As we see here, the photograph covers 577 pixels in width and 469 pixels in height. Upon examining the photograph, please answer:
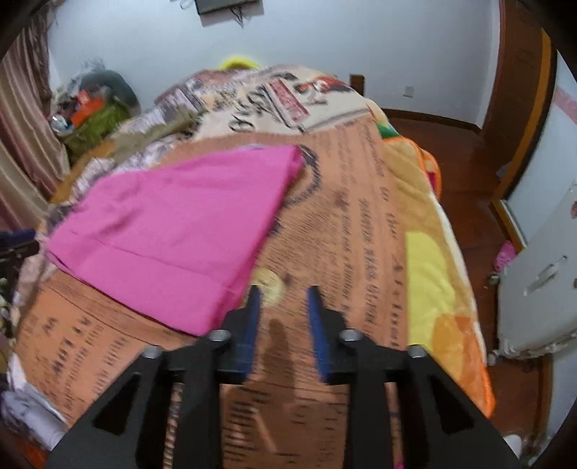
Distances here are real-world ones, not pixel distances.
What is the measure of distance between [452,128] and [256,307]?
2207 mm

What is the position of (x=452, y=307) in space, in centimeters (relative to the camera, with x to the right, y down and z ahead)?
(18.7, 7.5, 18.3)

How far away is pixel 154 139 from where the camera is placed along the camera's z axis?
0.415 metres

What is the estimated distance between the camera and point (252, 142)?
0.372 metres

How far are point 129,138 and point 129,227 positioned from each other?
20.21 inches

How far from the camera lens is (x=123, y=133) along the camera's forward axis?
1.697ft

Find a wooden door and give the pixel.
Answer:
[519,79]

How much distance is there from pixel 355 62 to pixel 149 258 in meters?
1.683

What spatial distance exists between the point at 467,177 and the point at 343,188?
1383mm

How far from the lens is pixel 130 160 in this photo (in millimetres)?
398

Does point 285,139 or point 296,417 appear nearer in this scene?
point 296,417

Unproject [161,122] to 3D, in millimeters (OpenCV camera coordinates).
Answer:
(-405, -390, 592)

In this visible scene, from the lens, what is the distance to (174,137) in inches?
16.37

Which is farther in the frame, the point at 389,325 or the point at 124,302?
the point at 389,325

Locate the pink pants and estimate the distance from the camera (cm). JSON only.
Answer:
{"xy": [173, 230], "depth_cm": 21.6}

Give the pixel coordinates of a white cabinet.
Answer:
(540, 274)

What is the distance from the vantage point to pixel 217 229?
21.7cm

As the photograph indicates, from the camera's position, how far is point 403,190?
0.263 metres

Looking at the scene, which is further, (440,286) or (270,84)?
(270,84)

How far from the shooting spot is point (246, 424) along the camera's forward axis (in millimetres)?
101
